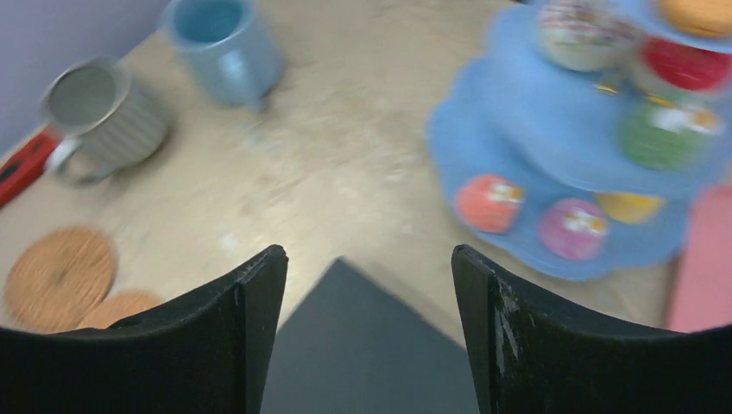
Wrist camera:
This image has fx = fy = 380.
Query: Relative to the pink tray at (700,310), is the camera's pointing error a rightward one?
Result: no
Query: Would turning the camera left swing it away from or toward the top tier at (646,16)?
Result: away from
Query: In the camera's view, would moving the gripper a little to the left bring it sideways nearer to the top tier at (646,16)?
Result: no
